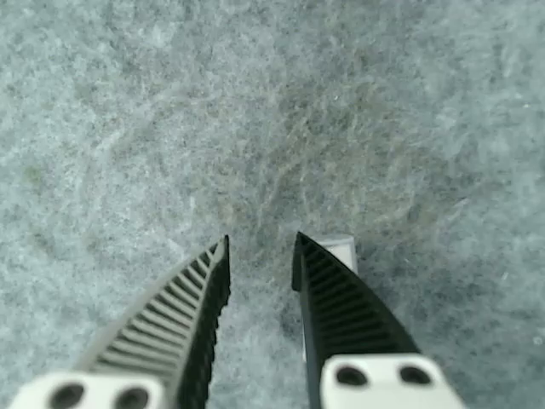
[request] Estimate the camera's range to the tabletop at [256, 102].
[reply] 12.6 cm
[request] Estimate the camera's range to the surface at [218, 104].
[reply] 12.7 cm
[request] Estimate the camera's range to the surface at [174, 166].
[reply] 13.0 cm
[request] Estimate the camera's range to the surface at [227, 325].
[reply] 13.3 cm
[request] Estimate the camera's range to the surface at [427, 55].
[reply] 12.2 cm
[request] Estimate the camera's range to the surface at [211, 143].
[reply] 12.8 cm
